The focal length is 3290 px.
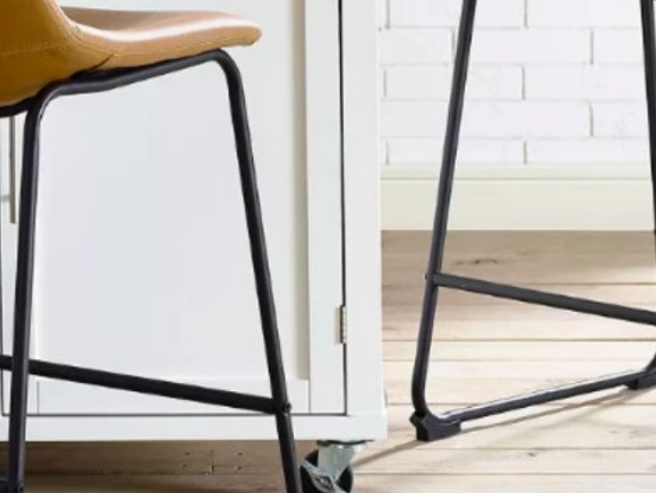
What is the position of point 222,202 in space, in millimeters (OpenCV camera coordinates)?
(-133, -55, 4137)

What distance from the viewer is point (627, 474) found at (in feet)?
14.3

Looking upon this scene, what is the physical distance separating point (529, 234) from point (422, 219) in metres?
0.22

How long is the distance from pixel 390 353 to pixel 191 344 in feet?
3.68

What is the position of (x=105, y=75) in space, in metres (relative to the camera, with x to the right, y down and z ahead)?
(-0.23, -0.17, 3.36)

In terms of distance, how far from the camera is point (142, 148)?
412cm

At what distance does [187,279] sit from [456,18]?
2418mm

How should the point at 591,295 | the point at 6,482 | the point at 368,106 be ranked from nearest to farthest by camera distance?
the point at 6,482
the point at 368,106
the point at 591,295

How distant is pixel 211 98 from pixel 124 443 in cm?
66

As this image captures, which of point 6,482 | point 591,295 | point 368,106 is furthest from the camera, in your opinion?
point 591,295

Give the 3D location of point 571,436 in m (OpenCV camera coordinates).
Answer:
(0.34, 0.27, 4.63)

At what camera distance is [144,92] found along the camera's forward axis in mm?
4114

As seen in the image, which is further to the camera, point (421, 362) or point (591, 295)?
point (591, 295)

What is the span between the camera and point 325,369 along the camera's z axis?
4.16 meters

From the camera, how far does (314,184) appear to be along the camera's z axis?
4110mm

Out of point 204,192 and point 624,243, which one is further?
point 624,243

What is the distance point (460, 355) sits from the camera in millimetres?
5264

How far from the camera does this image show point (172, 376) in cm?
419

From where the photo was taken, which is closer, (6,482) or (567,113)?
(6,482)

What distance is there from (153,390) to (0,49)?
58cm

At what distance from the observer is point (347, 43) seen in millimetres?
4064

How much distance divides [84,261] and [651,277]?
6.81ft

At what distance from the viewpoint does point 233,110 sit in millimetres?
3557
